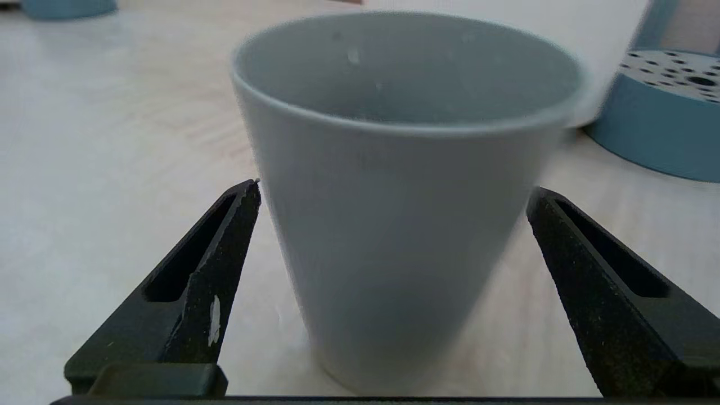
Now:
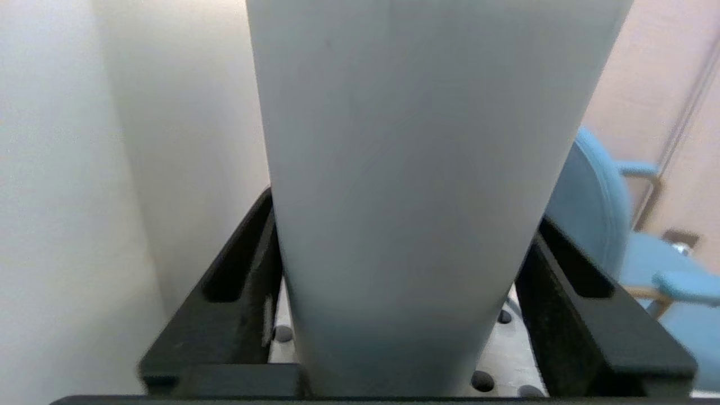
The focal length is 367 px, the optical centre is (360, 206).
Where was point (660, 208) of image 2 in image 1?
out of view
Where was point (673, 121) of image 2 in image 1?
out of view
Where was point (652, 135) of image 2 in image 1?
out of view
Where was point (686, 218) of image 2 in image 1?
out of view
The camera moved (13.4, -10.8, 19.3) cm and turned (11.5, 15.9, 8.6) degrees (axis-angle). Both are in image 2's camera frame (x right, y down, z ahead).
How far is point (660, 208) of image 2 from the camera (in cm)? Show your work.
Same point in image 1: out of view, so can't triangulate
Estimated depth ≈ 119.8 cm
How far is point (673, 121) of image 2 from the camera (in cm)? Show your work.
Same point in image 1: out of view, so can't triangulate
Estimated depth ≈ 106.9 cm
